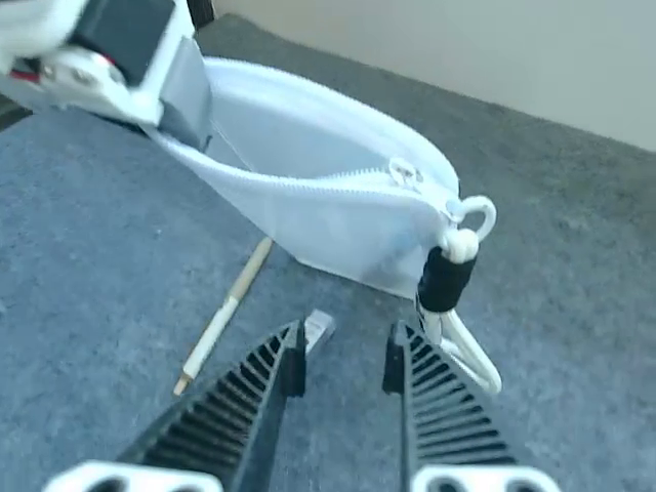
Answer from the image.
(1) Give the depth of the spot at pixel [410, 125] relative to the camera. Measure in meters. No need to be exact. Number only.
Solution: 0.48
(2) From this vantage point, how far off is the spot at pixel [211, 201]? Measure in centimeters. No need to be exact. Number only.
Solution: 43
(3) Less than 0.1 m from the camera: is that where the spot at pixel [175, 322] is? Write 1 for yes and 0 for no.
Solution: 0
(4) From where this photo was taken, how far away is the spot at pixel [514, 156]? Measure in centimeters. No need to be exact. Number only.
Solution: 43
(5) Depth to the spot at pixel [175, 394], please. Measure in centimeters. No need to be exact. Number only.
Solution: 31
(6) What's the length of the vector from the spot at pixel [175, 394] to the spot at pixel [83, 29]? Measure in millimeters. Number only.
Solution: 248
